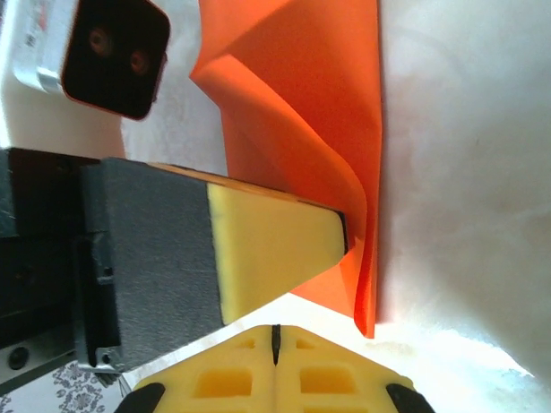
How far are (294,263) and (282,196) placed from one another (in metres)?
0.02

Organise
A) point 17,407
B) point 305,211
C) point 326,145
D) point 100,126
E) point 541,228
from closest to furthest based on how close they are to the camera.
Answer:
point 541,228, point 305,211, point 326,145, point 100,126, point 17,407

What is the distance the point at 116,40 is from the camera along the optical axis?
4.73 inches

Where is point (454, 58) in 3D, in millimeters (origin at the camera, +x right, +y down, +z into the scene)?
(42, -35, 82)

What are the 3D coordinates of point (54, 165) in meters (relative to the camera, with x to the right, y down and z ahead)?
(-0.065, -0.012, 0.102)

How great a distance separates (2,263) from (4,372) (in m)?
0.03

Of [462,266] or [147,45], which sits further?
[147,45]

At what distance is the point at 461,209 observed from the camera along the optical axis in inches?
3.42

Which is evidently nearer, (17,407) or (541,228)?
(541,228)

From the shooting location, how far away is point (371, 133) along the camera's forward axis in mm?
103

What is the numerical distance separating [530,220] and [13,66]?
5.97 inches

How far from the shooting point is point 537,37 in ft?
0.23

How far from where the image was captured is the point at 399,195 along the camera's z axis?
0.332ft

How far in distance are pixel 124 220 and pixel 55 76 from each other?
0.05 meters

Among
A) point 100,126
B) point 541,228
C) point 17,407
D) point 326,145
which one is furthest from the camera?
point 17,407

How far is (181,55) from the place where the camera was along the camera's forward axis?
8.05 inches

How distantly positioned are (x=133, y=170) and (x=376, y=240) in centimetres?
7.3

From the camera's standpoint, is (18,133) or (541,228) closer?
(541,228)

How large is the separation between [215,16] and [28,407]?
2.414 ft

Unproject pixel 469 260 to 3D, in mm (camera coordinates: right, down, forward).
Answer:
(49, 13, 87)

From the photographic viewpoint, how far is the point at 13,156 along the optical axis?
9.2cm

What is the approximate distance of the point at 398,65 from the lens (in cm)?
9.5

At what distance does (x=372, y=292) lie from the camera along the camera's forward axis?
0.363 feet
